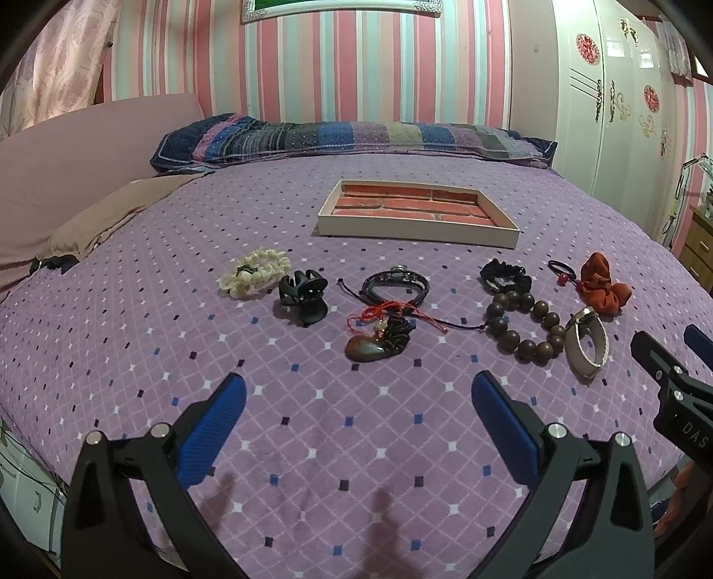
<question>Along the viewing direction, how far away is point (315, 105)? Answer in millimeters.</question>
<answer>1562 mm</answer>
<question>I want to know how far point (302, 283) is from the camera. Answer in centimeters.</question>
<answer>26.4 cm</answer>
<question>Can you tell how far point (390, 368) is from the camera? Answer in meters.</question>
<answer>0.229 m</answer>
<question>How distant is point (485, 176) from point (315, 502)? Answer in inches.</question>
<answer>40.3 in</answer>
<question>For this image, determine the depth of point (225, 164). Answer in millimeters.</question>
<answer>1158 mm</answer>
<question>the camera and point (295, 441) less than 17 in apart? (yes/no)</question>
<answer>Yes</answer>
